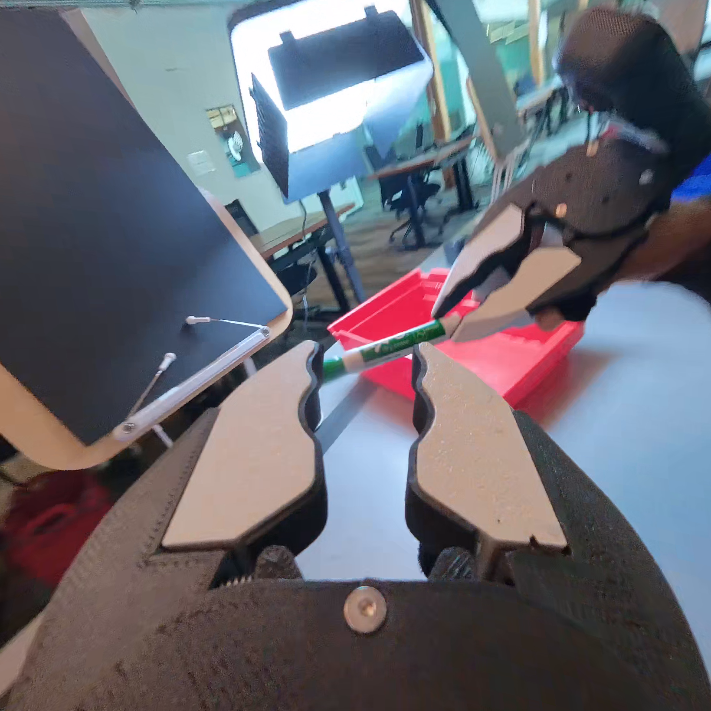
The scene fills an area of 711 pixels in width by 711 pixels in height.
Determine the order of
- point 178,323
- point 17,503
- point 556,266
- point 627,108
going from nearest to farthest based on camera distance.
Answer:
point 627,108 < point 556,266 < point 178,323 < point 17,503

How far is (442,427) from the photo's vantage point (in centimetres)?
8.6

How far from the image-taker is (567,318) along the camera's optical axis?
0.229 m

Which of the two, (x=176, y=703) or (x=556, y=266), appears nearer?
(x=176, y=703)

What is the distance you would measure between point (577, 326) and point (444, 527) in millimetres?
448

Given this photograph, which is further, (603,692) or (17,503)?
(17,503)

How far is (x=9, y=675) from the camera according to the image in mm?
366

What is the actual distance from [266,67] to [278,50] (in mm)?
22

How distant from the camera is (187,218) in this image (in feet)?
1.551

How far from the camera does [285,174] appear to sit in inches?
21.64

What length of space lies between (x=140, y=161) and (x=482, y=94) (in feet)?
2.842

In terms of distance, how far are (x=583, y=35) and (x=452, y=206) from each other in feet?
15.558

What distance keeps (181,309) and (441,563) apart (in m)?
0.456

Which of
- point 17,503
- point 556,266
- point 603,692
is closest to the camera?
point 603,692

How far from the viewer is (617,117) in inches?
6.51

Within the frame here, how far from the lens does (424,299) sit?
2.153 feet

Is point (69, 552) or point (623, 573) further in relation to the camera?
point (69, 552)

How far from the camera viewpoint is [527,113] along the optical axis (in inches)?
176.59

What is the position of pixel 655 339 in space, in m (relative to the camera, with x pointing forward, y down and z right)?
(0.430, -0.018, 0.382)

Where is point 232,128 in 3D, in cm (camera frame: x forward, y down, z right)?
(478.5, -294.3, -158.6)

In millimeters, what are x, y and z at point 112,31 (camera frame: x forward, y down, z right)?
(3821, -3283, -2462)

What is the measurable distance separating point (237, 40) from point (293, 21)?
63mm

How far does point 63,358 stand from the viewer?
374 millimetres
